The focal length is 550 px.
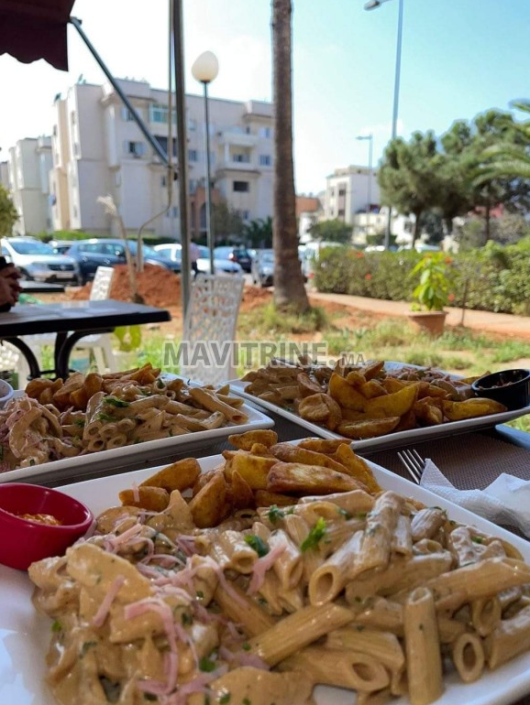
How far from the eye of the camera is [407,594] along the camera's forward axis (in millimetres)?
632

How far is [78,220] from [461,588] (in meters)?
16.1

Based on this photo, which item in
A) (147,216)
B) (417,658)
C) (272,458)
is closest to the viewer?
(417,658)

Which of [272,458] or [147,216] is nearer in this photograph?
[272,458]

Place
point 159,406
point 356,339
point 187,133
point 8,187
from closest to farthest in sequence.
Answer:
point 159,406 < point 187,133 < point 8,187 < point 356,339

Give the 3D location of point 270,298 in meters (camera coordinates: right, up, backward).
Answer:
(0.08, 0.87, -8.95)

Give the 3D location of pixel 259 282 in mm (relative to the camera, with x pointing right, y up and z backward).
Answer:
(-128, 1496, -11807)

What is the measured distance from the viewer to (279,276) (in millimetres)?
7017

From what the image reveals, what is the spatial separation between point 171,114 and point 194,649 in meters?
3.30

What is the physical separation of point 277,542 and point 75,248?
36.2ft

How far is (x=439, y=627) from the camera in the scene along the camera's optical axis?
60 centimetres

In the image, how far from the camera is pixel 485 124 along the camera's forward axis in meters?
13.6

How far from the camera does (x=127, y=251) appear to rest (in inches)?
256

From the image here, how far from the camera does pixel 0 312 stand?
3.12 m

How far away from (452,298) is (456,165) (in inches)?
245

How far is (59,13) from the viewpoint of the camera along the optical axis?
2879mm

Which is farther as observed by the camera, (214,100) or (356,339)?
(214,100)

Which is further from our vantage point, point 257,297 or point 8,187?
point 257,297

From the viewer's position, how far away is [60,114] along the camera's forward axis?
1446 cm

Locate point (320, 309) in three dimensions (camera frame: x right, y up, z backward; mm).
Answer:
(772, 607, -7711)

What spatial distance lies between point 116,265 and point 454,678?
974 cm

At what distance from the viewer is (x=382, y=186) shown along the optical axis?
576 inches

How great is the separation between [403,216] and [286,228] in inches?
386
